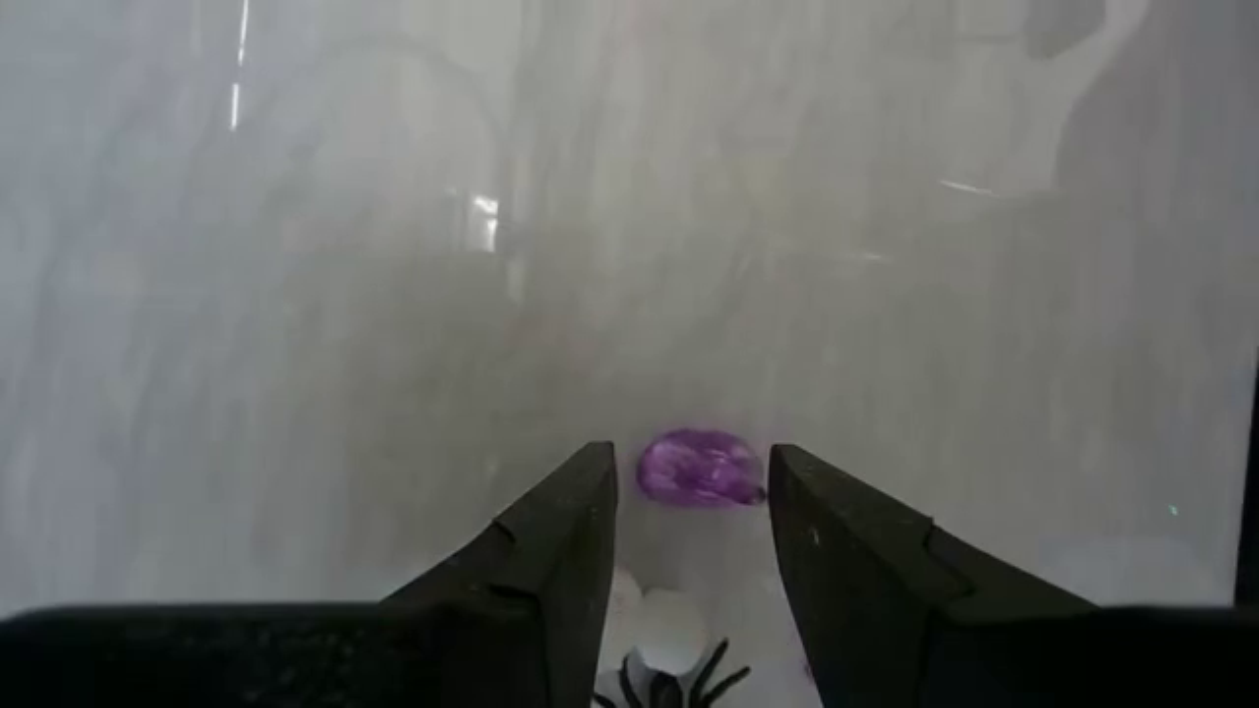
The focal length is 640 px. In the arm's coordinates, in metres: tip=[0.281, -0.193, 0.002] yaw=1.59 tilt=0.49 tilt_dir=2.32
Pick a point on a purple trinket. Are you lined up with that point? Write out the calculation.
Purple trinket: at (701, 469)
Spot straight below the gripper: (692, 471)
Offset right in the picture ≈ 0.001 m
Offset up in the picture ≈ 0.001 m
Picture right, in the arm's axes = (cos(yaw), sin(yaw)) = (cos(1.59), sin(1.59)) = (-0.019, 1.000)
Picture up, in the arm's axes = (-sin(yaw), cos(yaw)) = (-1.000, -0.019)
Move = offset right × picture right + offset up × picture up = 0.001 × (-0.019, 1.000) + 0.001 × (-1.000, -0.019) = (-0.001, 0.001) m
Goal = tip + move = (0.281, -0.193) + (-0.001, 0.001) = (0.280, -0.192) m
Distance to move = √((-0.001)² + 0.001²) = 0.001 m
Lined up (within 0.02 m)? 0.001 < 0.02, so yes
